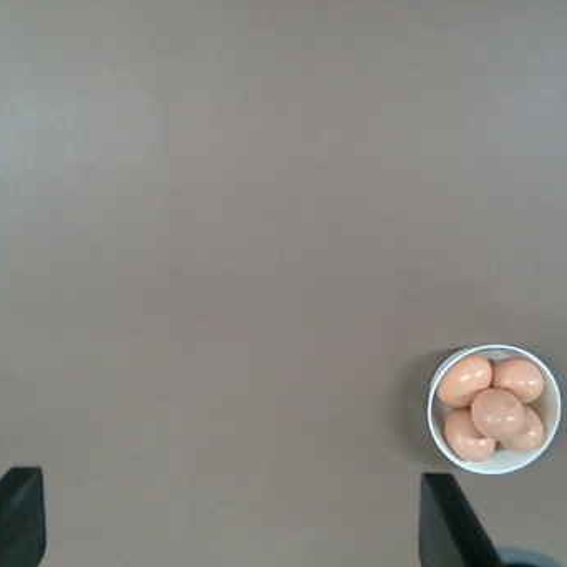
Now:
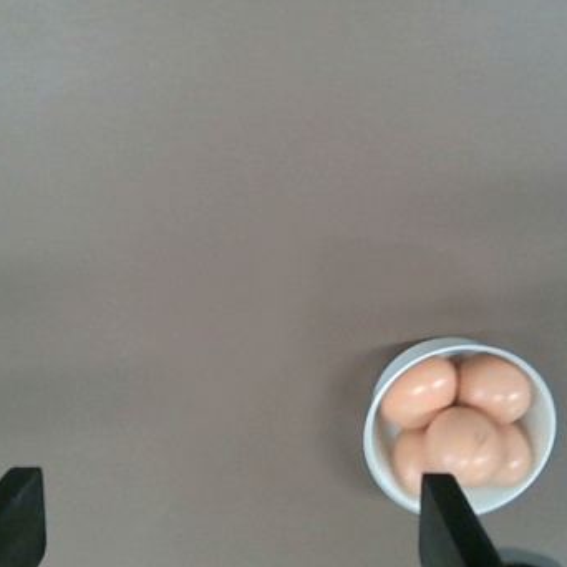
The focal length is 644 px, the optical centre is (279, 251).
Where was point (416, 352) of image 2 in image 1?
[464, 351]
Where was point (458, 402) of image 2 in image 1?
[493, 385]
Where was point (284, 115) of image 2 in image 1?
[380, 184]
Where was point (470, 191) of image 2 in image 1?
[502, 243]
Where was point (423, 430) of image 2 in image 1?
[467, 407]
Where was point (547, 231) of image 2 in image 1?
[555, 273]
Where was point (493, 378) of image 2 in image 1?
[518, 370]
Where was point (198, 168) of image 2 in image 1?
[320, 216]
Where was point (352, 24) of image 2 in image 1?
[428, 129]
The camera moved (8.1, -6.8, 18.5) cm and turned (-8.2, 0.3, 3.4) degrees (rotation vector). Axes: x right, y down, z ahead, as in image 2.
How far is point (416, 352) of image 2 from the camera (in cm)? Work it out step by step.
Same point in image 1: (464, 351)
Lens distortion: small
Without the rotation = (464, 351) rotated by (8.2, -0.3, -3.4) degrees = (461, 247)
Parallax in y = 247 − 352 = -105 px
Pixels from centre = 247 − 251 = -4 px
Depth = (focal length × move down − pixels from centre × move ahead) / parallax = (644 × (-6.8) − (-4) × 18.5) / (-105) = (-4379.2 − (-74)) / (-105) = -4305.2 / (-105) = 41.0 cm
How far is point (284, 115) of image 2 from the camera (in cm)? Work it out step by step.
Same point in image 1: (380, 184)
Lens distortion: small
Without the rotation = (380, 184) rotated by (8.2, -0.3, -3.4) degrees = (372, 83)
Parallax in x = 372 − 284 = 88 px
Pixels from centre = 372 − 279 = 93 px
Depth = (focal length × move right − pixels from centre × move ahead) / parallax = (644 × 8.1 − 93 × 18.5) / 88 = (5216.4 − 1720.5) / 88 = 3495.9 / 88 = 39.7 cm
